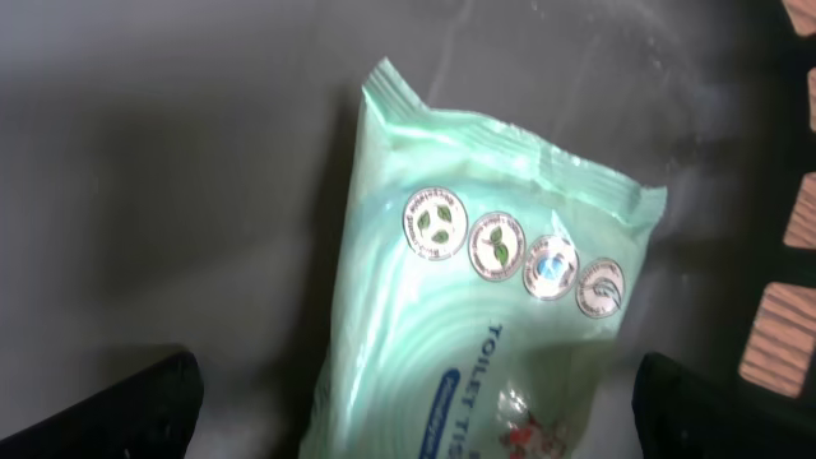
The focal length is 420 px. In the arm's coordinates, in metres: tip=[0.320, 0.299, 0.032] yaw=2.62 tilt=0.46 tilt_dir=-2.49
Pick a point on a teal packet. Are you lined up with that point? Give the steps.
Teal packet: at (497, 233)
Spot straight below the gripper: (405, 377)
Error right in the picture ≈ 0.019 m
Error up in the picture ≈ 0.033 m
Picture right, in the arm's axes = (cos(yaw), sin(yaw)) = (cos(2.62), sin(2.62)) = (-0.867, 0.498)
Picture up, in the arm's axes = (-sin(yaw), cos(yaw)) = (-0.498, -0.867)
Move = error right · picture right + error up · picture up = 0.019 · (-0.867, 0.498) + 0.033 · (-0.498, -0.867) = (-0.033, -0.019) m
New position = tip + move = (0.320, 0.299) + (-0.033, -0.019) = (0.287, 0.280) m
Length of the move = √((-0.033)² + (-0.019)²) = 0.038 m
Lined up (within 0.02 m)? 0.038 ≥ 0.02, so no
